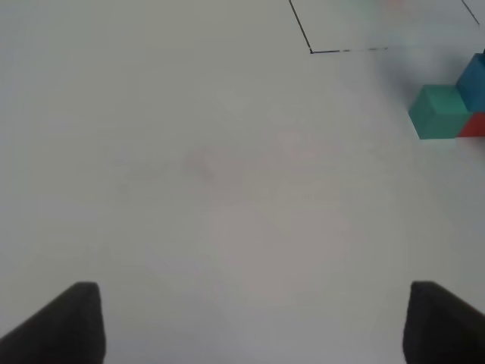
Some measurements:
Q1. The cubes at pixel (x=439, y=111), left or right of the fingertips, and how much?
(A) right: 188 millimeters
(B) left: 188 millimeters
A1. (A)

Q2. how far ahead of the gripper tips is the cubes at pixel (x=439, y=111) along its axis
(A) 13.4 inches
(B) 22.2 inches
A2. (A)

